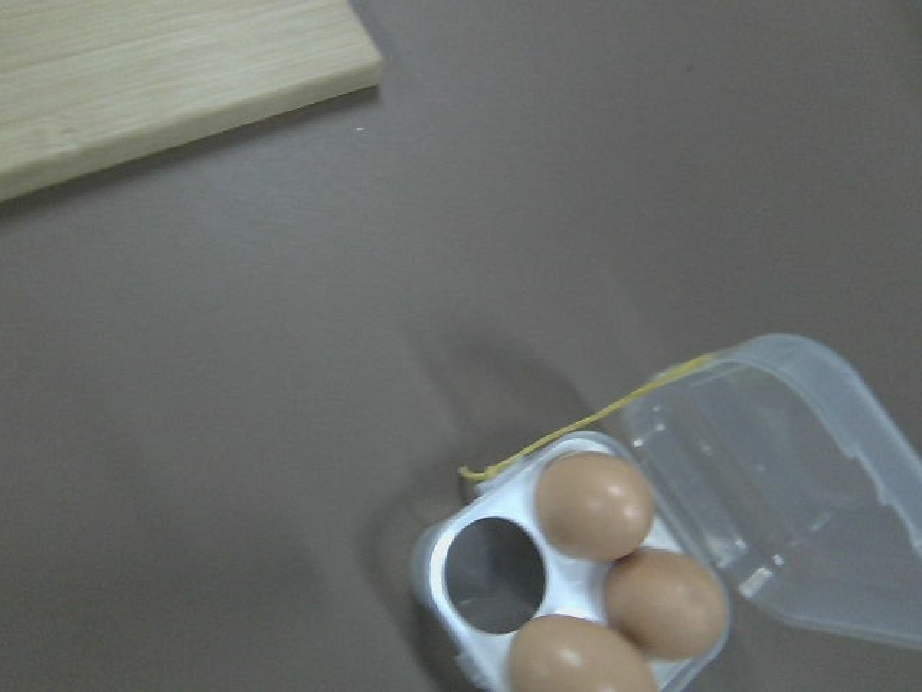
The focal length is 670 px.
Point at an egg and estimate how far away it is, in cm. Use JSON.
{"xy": [594, 498], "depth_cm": 23.4}
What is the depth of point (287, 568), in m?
0.252
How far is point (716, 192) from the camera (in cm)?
37.8
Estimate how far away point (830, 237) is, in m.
0.395
